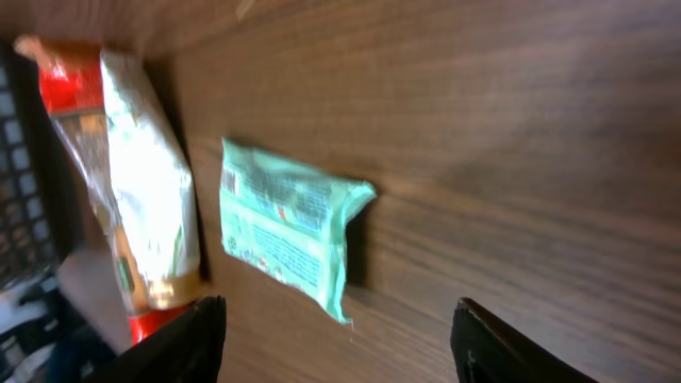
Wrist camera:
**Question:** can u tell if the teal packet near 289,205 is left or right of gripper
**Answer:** Left, as far as I can tell.

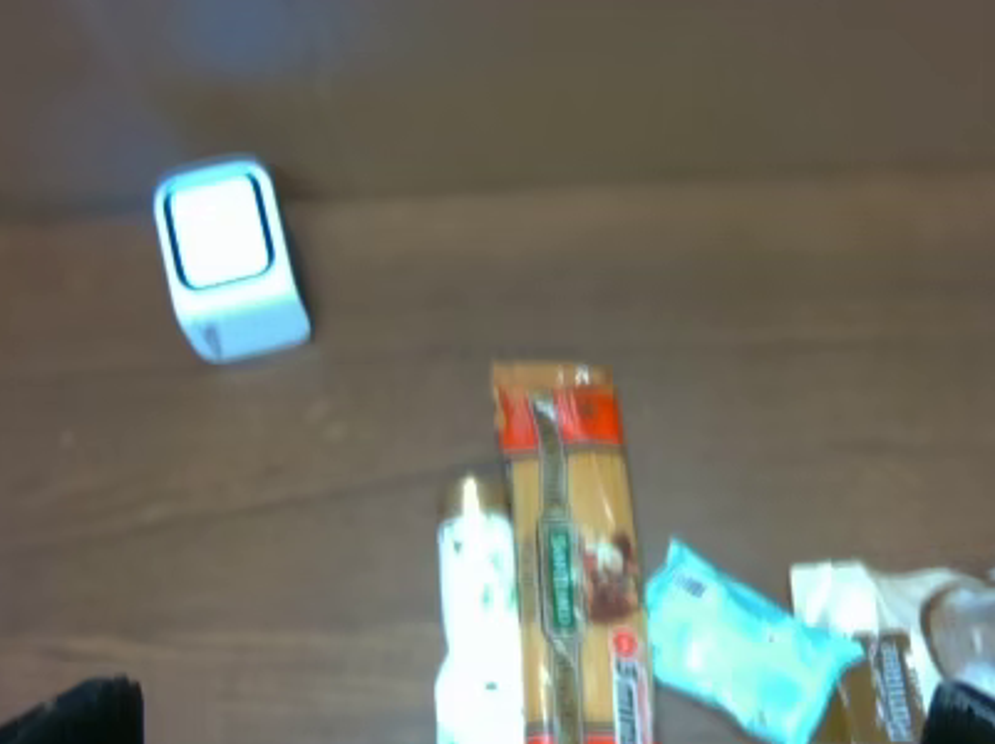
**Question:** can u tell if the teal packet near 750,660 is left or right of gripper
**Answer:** Right, as far as I can tell.

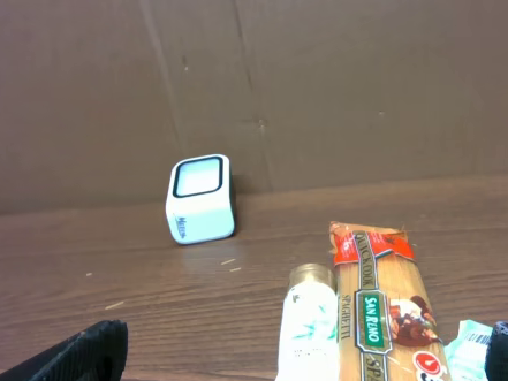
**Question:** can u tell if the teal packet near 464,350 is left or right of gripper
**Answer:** Right, as far as I can tell.

